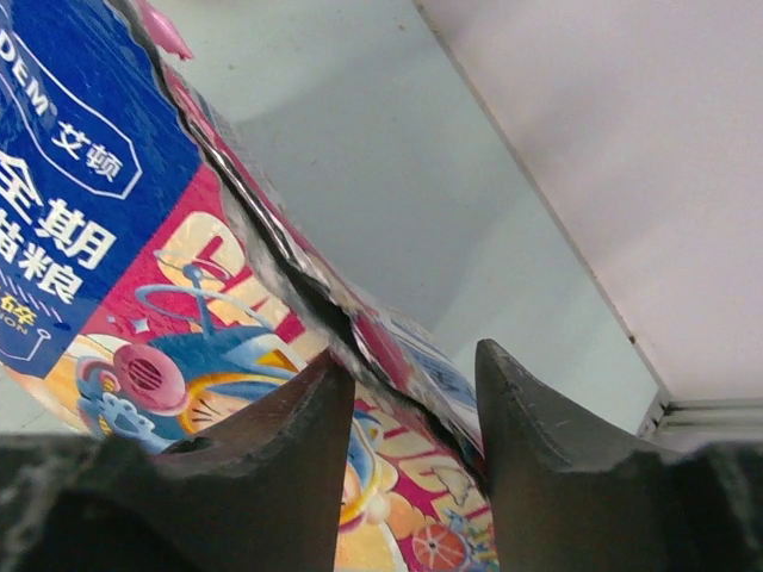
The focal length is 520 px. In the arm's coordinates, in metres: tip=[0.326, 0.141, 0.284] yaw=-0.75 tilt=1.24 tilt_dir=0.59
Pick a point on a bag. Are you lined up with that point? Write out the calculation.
Bag: at (115, 261)
Spot straight below the gripper: (211, 402)
Error right in the image: about -0.078 m
Error up in the image: about 0.026 m
Image right, in the arm's axes = (cos(yaw), sin(yaw)) = (cos(-0.75), sin(-0.75)) = (0.732, -0.682)
Image up, in the arm's axes = (-sin(yaw), cos(yaw)) = (0.682, 0.732)
Move = error right * image right + error up * image up = -0.078 * (0.732, -0.682) + 0.026 * (0.682, 0.732) = (-0.039, 0.072) m
Goal = tip + move = (0.326, 0.141) + (-0.039, 0.072) = (0.287, 0.213) m
Length of the move = sqrt((-0.039)^2 + 0.072^2) = 0.082 m
Lined up (within 0.02 m)? 0.082 >= 0.02, so no
